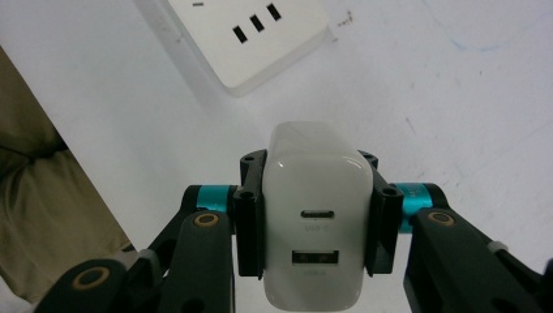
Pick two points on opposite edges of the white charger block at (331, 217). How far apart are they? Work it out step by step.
Actual span ≈ 2.9 cm
Endpoints: (266, 217), (368, 217)
Span in pixels = 368 - 266 = 102 px
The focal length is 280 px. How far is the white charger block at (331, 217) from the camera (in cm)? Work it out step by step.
Distance from the camera = focal length * actual span / span in pixels = 280 * 2.9 / 102 = 8.0 cm
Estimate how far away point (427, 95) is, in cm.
22.1
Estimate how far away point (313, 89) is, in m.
0.222
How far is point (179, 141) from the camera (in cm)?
22.4
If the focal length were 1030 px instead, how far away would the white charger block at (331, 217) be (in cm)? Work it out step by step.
Distance from the camera = focal length * actual span / span in pixels = 1030 * 2.9 / 102 = 29.3 cm
